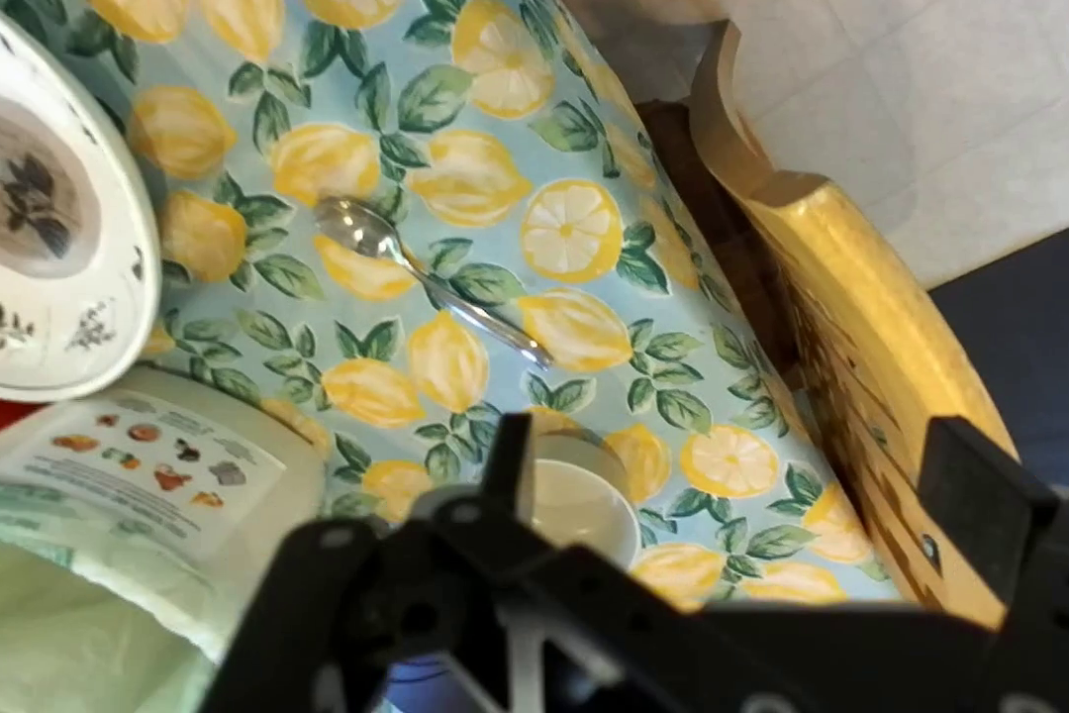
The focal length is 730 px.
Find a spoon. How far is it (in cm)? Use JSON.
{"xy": [451, 301], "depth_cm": 56.4}
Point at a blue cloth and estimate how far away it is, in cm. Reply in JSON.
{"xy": [354, 326], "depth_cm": 59.3}
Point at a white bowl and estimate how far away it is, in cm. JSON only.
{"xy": [122, 227], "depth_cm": 57.6}
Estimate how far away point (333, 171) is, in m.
0.531
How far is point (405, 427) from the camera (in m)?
0.638
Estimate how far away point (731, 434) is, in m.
0.587
